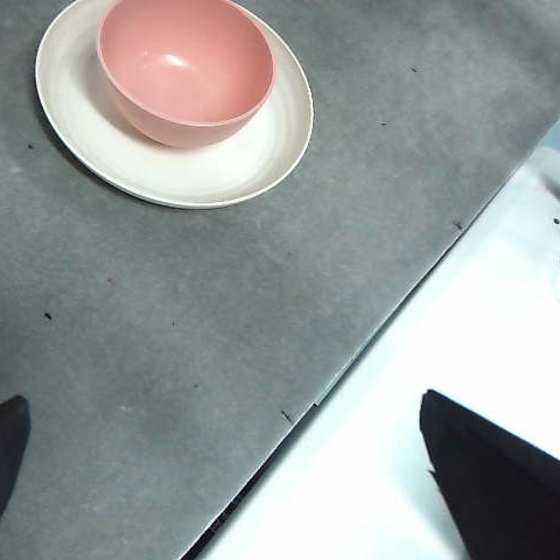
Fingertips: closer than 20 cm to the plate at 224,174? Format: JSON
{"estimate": false}
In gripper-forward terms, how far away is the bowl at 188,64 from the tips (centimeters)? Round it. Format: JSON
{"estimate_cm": 34}
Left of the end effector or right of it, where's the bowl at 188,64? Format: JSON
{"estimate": "left"}
